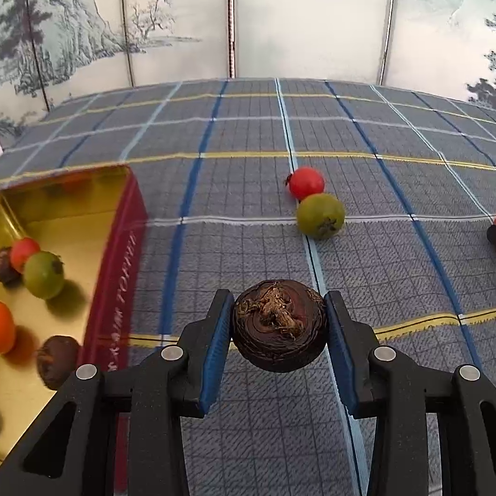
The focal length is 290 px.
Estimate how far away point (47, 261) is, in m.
0.17
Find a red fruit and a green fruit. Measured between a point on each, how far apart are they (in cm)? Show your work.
Red fruit: pixel (305, 181), depth ≈ 25.1 cm
Green fruit: pixel (321, 211), depth ≈ 21.3 cm
Difference across the image ≈ 2.8 cm
Depth difference = 25.1 - 21.3 = 3.8 cm
Total distance = √(difference across the image² + depth difference²) = √(2.8² + 3.8²) = 4.7 cm
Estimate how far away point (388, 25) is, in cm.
72.5
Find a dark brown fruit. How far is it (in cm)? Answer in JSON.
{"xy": [279, 323], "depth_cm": 9.6}
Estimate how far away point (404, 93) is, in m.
0.56
